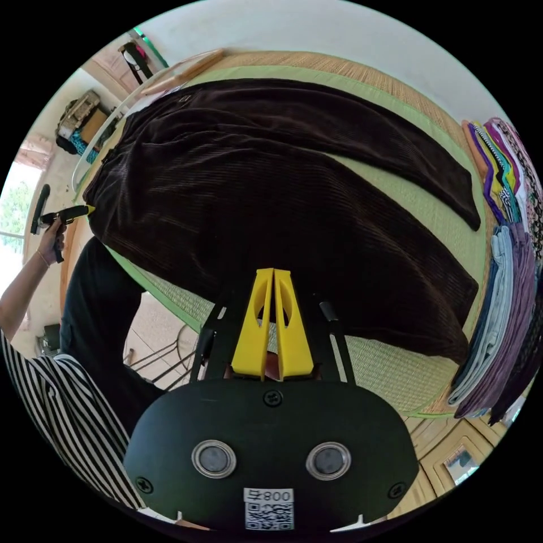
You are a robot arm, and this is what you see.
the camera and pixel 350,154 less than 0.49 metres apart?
yes
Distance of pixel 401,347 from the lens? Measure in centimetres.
about 16.2 centimetres
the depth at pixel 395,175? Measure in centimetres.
about 19.0 centimetres
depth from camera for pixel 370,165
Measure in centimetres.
about 19.7 centimetres
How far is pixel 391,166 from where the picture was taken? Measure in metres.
about 0.185 metres
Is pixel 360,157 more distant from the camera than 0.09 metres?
yes
